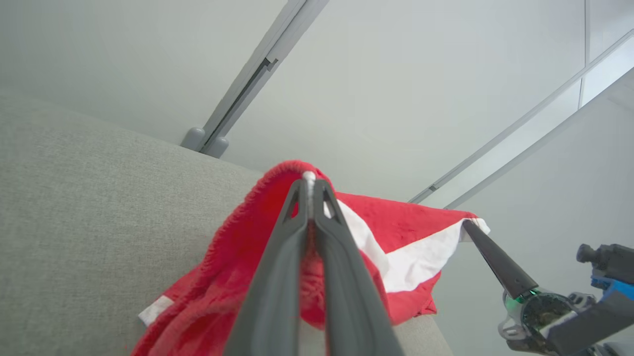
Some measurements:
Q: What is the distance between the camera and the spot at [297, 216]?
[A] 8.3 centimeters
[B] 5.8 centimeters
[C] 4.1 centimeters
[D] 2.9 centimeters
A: [A] 8.3 centimeters
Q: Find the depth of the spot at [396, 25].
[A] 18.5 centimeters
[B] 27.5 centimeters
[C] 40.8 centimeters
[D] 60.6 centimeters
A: [D] 60.6 centimeters
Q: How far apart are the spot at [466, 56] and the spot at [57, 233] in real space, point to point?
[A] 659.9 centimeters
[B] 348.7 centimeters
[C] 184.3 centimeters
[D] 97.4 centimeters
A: [D] 97.4 centimeters
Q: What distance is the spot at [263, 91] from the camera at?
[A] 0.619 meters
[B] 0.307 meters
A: [A] 0.619 meters
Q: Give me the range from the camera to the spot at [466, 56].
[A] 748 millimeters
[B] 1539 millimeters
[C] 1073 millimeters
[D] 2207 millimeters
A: [A] 748 millimeters
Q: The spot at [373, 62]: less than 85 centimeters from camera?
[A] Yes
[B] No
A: [A] Yes
